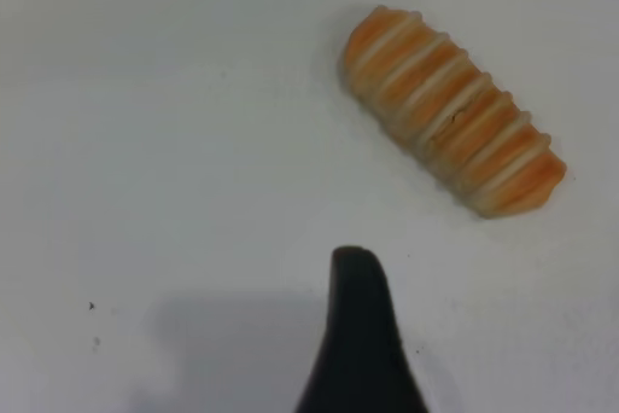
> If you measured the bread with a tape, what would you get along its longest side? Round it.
0.15 m.
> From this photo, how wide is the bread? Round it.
0.06 m.
